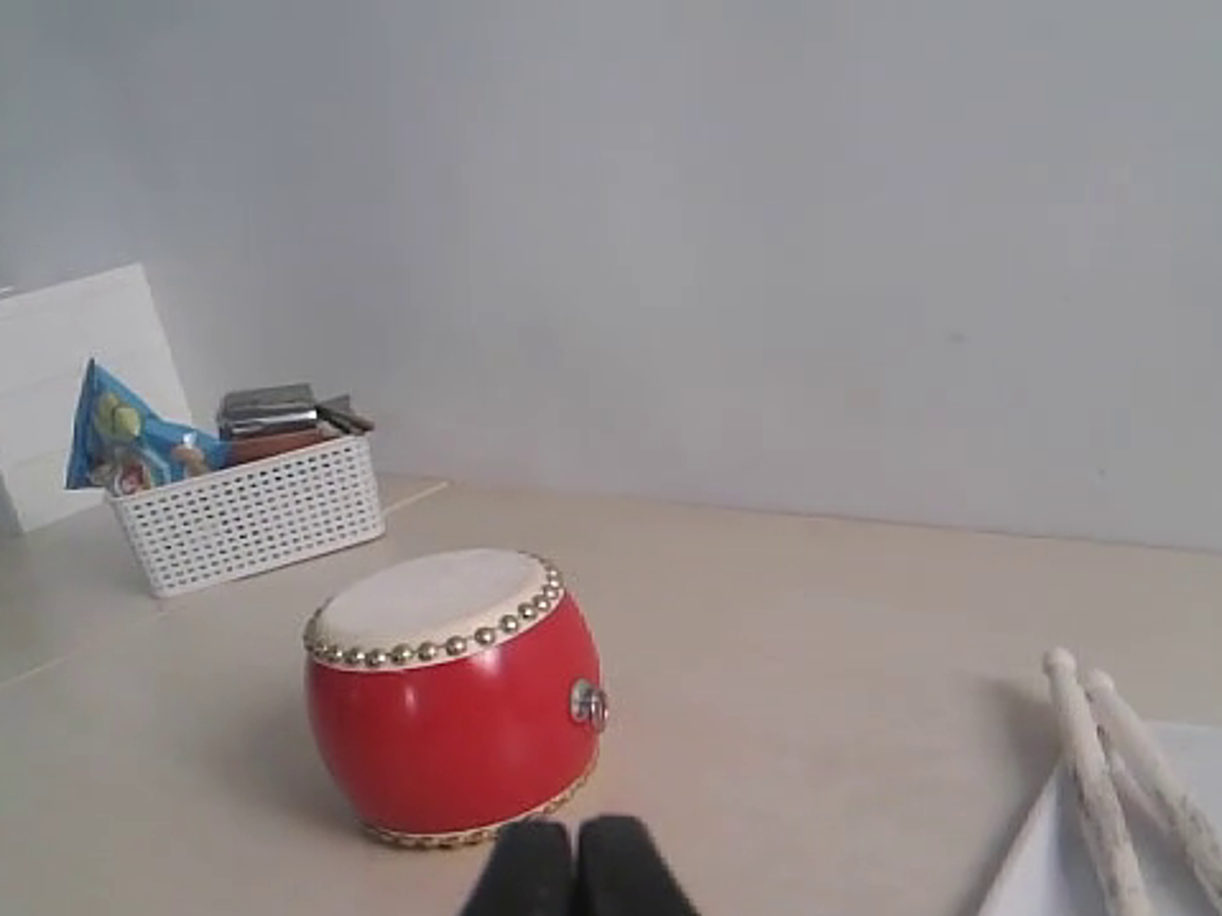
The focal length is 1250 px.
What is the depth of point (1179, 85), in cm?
61.6
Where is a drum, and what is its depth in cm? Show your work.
Pixel: (452, 690)
Edges: (319, 749), (592, 641)
Apparent size = sqrt((592 - 319)^2 + (749 - 641)^2) = 294 px
Actual size: about 13.7 cm
Distance from the camera = focal length * actual size / apparent size = 1250 * 13.7 / 294 = 58.2 cm
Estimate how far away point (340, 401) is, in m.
1.189
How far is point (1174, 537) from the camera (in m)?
0.715
